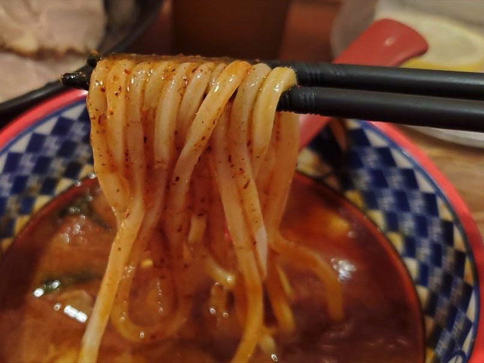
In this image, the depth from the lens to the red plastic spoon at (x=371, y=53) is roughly 0.241 m.
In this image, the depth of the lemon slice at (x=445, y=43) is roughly 0.319 m.
